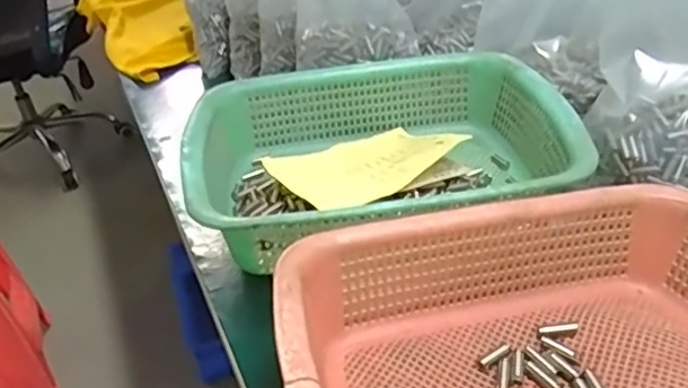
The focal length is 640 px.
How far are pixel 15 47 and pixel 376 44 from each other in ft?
5.775

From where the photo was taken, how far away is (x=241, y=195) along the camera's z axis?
54.2 cm

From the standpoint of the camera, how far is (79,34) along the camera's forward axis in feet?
7.076

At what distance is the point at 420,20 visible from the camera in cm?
68.3

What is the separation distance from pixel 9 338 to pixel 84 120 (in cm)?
139.2

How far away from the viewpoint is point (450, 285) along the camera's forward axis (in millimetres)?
426

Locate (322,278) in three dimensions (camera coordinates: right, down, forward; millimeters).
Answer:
(-14, 52, 392)

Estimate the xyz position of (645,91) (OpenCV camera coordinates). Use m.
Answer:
(0.221, -0.075, 0.467)

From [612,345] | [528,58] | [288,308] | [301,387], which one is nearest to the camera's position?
[301,387]

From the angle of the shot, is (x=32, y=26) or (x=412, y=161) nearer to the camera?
(x=412, y=161)

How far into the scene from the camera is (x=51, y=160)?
218.1 centimetres

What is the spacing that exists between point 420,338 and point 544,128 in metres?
0.210

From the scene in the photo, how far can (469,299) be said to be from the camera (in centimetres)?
43.4

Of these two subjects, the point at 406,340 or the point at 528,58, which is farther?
the point at 528,58

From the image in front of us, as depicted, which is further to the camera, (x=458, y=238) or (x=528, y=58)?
(x=528, y=58)

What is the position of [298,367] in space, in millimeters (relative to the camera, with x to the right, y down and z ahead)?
(-21, 81, 298)

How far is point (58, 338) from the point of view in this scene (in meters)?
1.565

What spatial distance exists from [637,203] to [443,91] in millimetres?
230

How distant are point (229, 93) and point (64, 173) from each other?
1794 millimetres

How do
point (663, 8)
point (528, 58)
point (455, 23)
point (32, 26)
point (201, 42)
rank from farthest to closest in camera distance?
point (32, 26) → point (201, 42) → point (455, 23) → point (528, 58) → point (663, 8)

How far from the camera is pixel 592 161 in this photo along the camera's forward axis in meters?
0.439

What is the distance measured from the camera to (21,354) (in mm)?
1252

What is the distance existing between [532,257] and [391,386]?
0.132m
